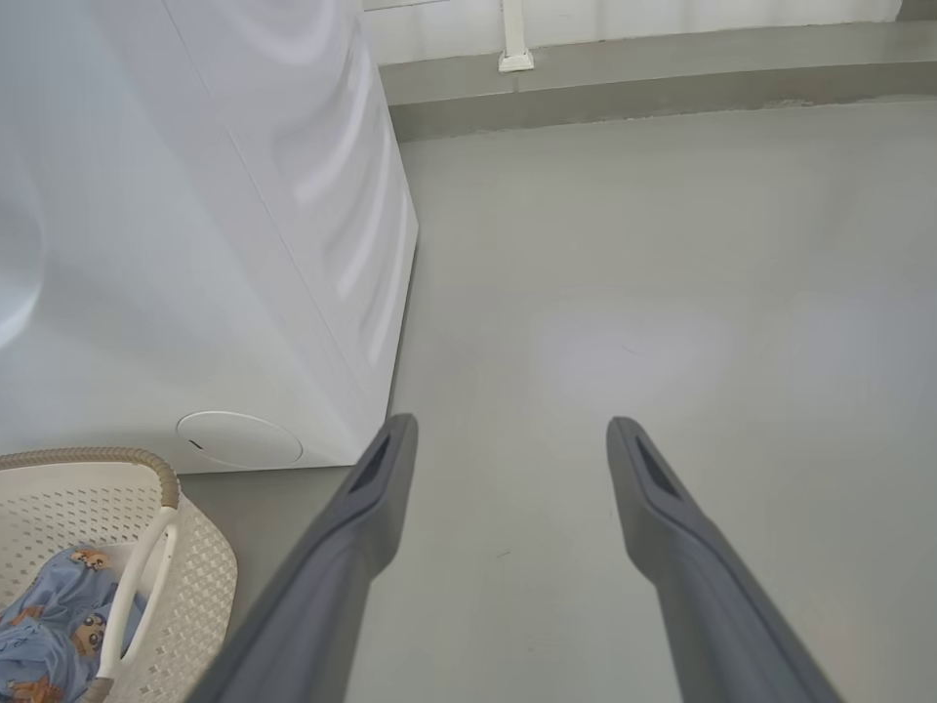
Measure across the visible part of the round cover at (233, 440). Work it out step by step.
Physical size ≈ 10.8 cm
Endpoints: (175, 430), (302, 452)
Size in pixels = √((302 - 175)² + (452 - 430)²) = 129 px
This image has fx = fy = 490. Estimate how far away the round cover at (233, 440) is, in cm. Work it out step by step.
Distance = focal length × physical size / size in pixels = 490 × 10.8 / 129 = 41.0 cm
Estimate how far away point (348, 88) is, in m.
0.46
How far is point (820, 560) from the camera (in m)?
0.38
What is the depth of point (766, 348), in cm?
52.6
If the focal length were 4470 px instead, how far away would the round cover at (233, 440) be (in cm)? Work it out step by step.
Distance = focal length × physical size / size in pixels = 4470 × 10.8 / 129 = 374.2 cm
